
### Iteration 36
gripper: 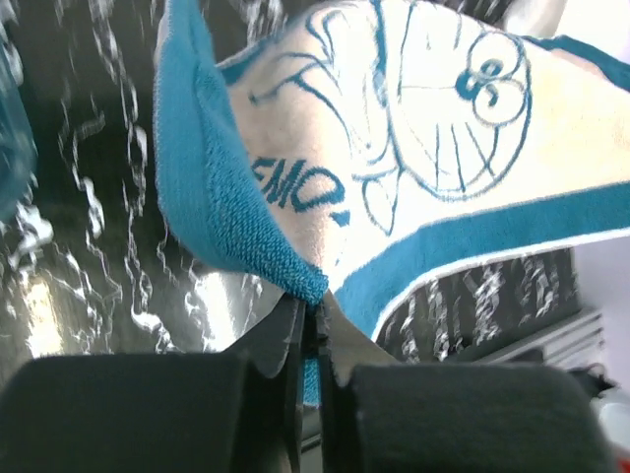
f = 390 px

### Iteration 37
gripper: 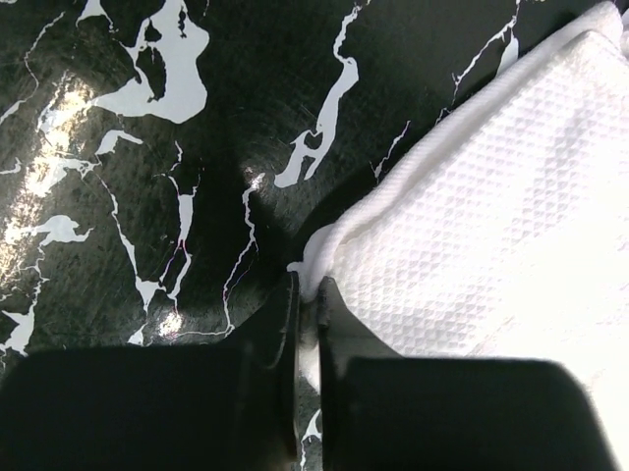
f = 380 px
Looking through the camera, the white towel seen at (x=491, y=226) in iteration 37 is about 15.5 centimetres away.
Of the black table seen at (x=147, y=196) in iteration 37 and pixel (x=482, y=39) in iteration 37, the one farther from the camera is pixel (x=482, y=39) in iteration 37.
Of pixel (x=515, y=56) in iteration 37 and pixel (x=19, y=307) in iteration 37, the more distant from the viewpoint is pixel (x=515, y=56) in iteration 37.
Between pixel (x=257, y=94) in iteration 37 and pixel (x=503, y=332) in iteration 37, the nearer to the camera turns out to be pixel (x=257, y=94) in iteration 37.
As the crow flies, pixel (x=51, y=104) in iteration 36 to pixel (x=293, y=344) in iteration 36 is 40.5 centimetres.
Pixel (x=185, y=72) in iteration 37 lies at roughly 12.0 centimetres from the camera.
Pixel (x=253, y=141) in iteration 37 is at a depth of 13.4 centimetres.
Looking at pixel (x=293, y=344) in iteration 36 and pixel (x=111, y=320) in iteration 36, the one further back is pixel (x=111, y=320) in iteration 36.
